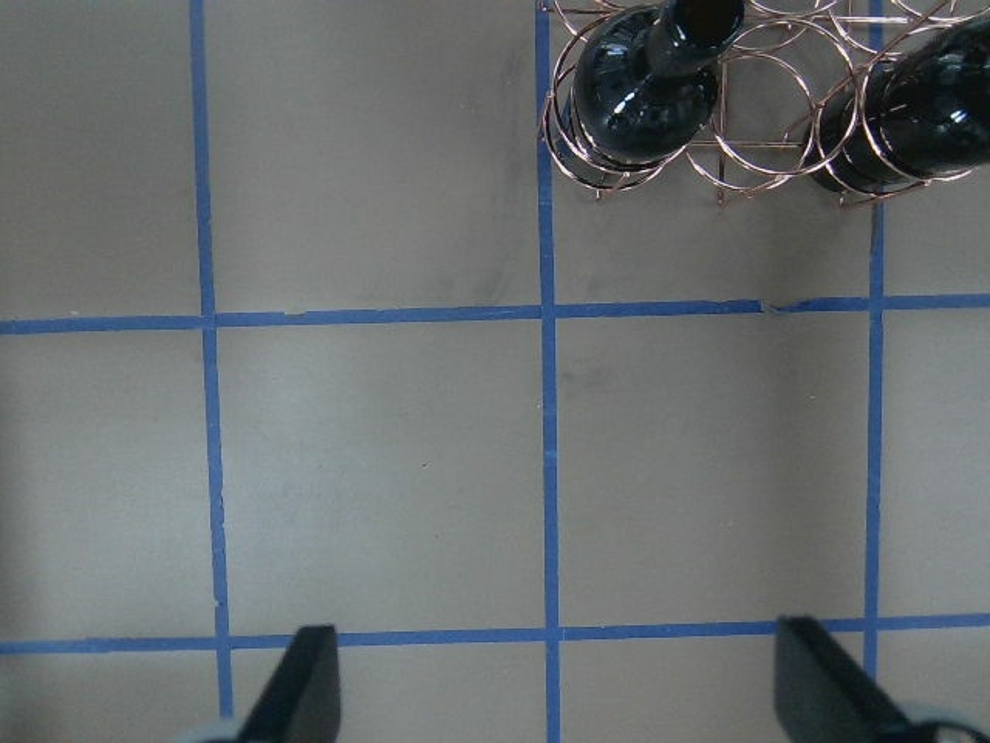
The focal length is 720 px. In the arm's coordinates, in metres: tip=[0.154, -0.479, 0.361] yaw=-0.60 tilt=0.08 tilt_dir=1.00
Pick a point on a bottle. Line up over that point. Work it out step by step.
Bottle: at (925, 104)
Going straight down, the gripper lands at: (518, 444)
Error right in the picture ≈ 0.204 m
Error up in the picture ≈ 0.188 m
Picture right, in the arm's axes = (cos(yaw), sin(yaw)) = (cos(-0.60), sin(-0.60)) = (0.825, -0.565)
Picture up, in the arm's axes = (-sin(yaw), cos(yaw)) = (0.565, 0.825)
Move = error right × picture right + error up × picture up = 0.204 × (0.825, -0.565) + 0.188 × (0.565, 0.825) = (0.275, 0.040) m
New position = tip + move = (0.154, -0.479) + (0.275, 0.040) = (0.429, -0.439) m
Length of the move = √(0.275² + 0.040²) = 0.278 m
Lined up to begin with (within 0.02 m)? 0.278 ≥ 0.02, so no
